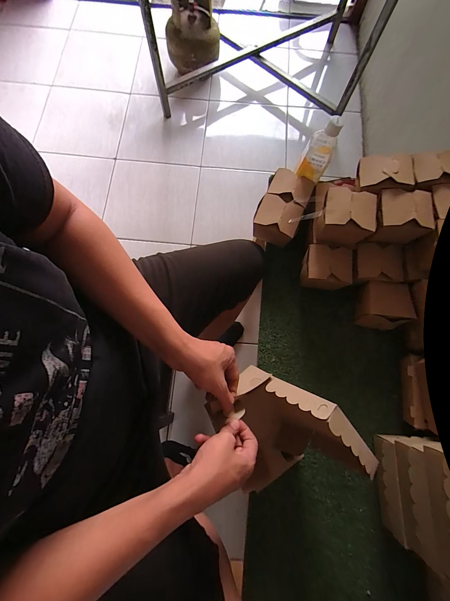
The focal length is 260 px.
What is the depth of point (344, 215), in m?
0.508
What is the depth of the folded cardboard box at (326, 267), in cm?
60.5
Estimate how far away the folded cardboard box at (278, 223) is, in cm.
62.6
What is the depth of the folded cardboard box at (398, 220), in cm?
55.2
